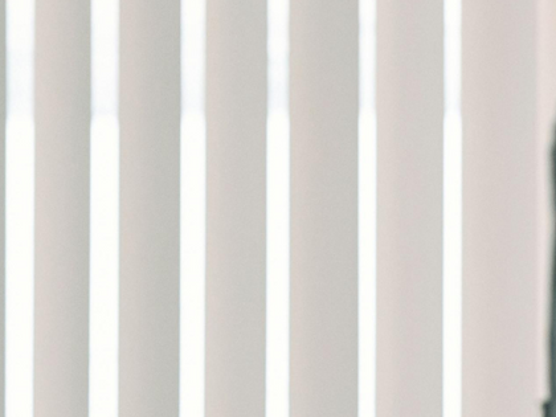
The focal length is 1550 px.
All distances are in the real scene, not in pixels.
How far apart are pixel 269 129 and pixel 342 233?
0.19m

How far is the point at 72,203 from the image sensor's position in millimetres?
2321

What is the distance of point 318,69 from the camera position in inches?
92.8

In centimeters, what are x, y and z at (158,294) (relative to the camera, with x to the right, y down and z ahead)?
(-18, 13, 234)

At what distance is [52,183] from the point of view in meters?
2.31

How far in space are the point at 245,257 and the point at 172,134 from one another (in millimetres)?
216

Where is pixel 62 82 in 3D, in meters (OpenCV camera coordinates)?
(-0.32, -0.19, 2.31)

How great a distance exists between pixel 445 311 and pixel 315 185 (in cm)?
29

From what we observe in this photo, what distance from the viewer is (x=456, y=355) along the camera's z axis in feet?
8.08

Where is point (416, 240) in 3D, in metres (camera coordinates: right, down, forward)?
(0.20, 0.05, 2.40)

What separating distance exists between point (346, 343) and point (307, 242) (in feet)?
0.54

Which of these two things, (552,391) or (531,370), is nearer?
(552,391)

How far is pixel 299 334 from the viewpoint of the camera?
7.81 feet

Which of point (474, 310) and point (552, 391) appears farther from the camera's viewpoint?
point (474, 310)

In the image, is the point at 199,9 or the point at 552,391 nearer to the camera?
the point at 552,391

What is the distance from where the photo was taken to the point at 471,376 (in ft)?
8.01

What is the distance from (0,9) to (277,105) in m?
0.44

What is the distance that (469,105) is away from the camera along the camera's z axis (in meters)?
2.40

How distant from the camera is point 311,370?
238cm

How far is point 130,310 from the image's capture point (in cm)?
234

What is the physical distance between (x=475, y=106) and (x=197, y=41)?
433mm
